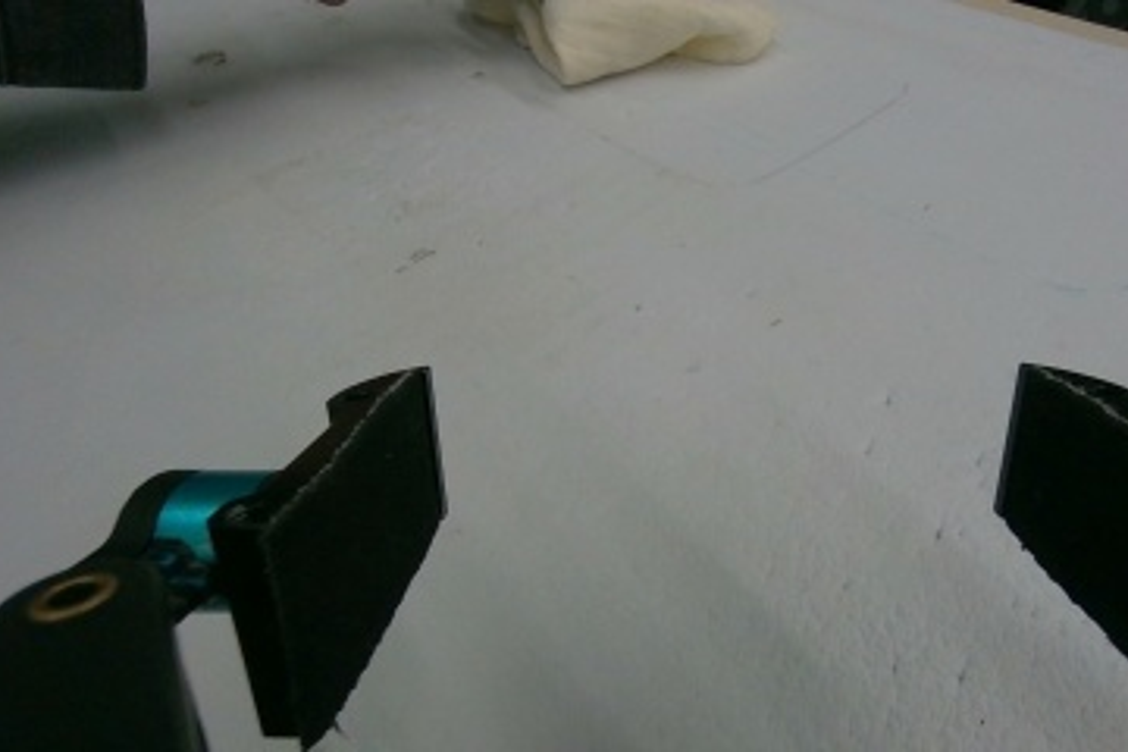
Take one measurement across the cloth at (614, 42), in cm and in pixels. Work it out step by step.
Physical span ≈ 12.1 cm
Endpoints: (524, 42), (769, 42)
Span in the image = 769 − 524 = 245 px
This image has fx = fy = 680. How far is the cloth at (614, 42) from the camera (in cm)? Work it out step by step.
Distance = focal length × physical span ÷ span in the image = 680 × 12.1 ÷ 245 = 33.6 cm
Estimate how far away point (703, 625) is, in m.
0.150
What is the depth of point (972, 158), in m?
0.276
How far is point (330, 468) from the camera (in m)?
0.072
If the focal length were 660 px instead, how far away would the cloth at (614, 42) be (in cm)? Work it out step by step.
Distance = focal length × physical span ÷ span in the image = 660 × 12.1 ÷ 245 = 32.6 cm
